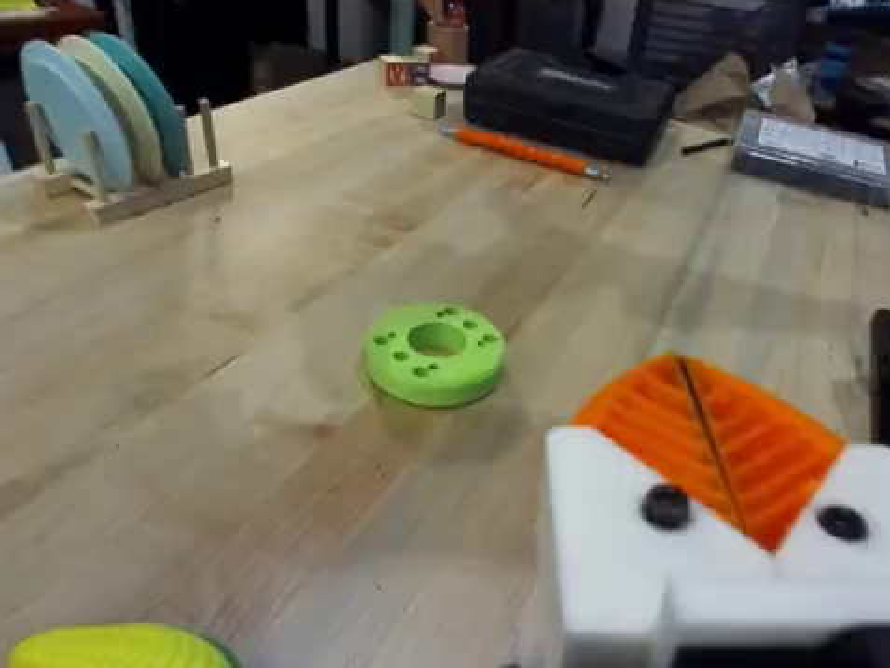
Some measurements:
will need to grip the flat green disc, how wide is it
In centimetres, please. about 8.7 centimetres
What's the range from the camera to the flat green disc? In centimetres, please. about 44.6 centimetres
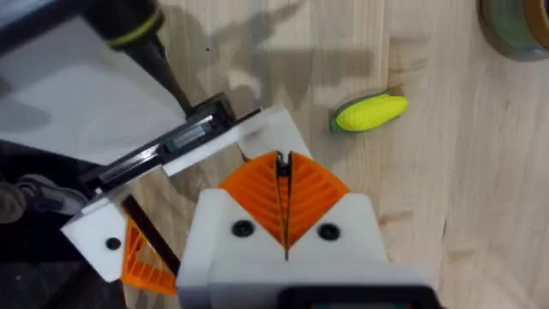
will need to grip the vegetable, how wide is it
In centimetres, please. about 3.6 centimetres
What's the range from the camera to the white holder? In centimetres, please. about 20.0 centimetres
